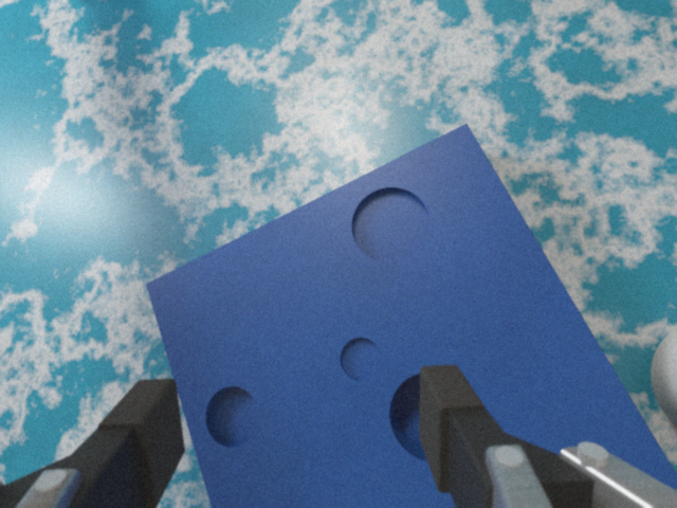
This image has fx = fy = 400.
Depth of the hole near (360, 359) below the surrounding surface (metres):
0.003 m
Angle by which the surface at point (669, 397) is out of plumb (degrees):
1°
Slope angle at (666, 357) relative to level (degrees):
89°
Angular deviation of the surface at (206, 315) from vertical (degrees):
90°
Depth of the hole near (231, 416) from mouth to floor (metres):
0.007 m
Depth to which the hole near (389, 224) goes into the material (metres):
0.005 m
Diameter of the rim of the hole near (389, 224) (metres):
0.037 m
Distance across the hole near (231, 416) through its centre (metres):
0.027 m
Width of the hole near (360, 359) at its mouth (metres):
0.019 m
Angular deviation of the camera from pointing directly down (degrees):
17°
